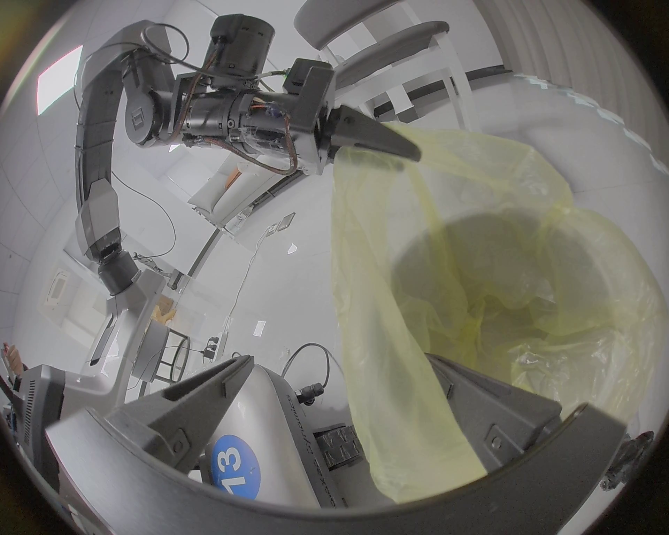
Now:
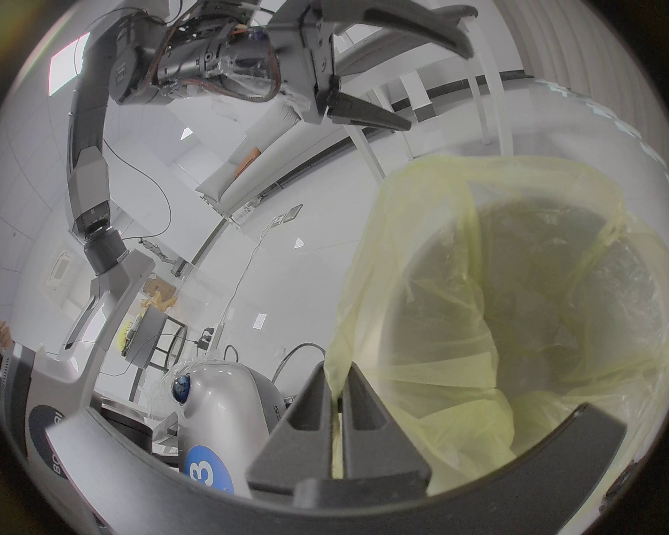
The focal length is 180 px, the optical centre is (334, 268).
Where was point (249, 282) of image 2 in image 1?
[249, 290]
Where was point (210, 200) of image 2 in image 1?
[202, 211]
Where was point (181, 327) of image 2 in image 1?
[184, 339]
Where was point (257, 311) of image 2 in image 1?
[256, 318]
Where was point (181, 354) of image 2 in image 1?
[185, 366]
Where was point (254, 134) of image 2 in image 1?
hidden
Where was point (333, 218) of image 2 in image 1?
[325, 225]
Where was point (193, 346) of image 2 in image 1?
[199, 356]
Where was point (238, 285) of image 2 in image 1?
[239, 294]
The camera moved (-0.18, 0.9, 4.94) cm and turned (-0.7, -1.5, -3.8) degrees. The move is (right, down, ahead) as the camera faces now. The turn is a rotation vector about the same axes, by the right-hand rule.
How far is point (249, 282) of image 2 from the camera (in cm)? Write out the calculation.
Match in image 1: (249, 290)
Lens distortion: small
With the camera's turn undone = (249, 290) rotated by (0.7, 1.5, 3.8) degrees = (254, 282)
Disparity in x = 254 − 249 = 5 px, too small to triangulate
Estimated depth ≈ 89.7 cm
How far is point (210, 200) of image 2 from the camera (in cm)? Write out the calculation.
Match in image 1: (202, 211)
Lens distortion: too large to triangulate
Estimated depth ≈ 214.0 cm
